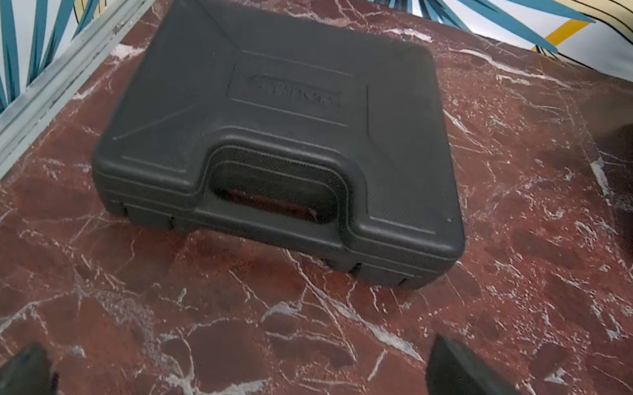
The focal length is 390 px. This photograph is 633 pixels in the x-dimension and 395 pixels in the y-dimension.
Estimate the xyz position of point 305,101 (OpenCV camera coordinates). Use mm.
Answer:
(-9, -64, 276)

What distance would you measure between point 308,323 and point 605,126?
0.378m

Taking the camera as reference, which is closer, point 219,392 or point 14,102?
point 219,392

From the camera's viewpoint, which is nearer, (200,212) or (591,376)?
(200,212)

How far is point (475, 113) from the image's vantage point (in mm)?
416

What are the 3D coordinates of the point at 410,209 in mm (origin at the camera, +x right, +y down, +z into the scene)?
(53, 5, 252)

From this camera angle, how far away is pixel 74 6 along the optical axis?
375 mm

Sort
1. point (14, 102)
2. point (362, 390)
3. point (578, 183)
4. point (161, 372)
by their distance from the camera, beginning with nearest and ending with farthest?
point (161, 372)
point (362, 390)
point (14, 102)
point (578, 183)

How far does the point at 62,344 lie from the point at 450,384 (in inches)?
8.61

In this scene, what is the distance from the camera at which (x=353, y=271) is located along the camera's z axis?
276 millimetres

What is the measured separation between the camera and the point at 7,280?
0.225 meters

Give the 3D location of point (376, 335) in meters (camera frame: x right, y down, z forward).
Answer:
(0.035, 0.081, 0.278)

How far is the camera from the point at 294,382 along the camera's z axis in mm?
250

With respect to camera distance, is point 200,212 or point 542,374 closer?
point 200,212

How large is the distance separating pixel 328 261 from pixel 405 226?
5.8 cm

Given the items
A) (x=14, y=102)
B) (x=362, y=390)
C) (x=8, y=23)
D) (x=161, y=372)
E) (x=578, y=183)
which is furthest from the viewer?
(x=578, y=183)

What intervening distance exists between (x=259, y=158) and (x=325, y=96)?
0.223ft

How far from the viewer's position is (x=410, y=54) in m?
0.334

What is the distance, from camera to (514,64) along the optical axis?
1.559 feet

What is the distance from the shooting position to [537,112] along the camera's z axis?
441 millimetres

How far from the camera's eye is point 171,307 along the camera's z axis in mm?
248

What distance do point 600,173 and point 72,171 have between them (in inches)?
18.13

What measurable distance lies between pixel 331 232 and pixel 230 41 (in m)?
0.157
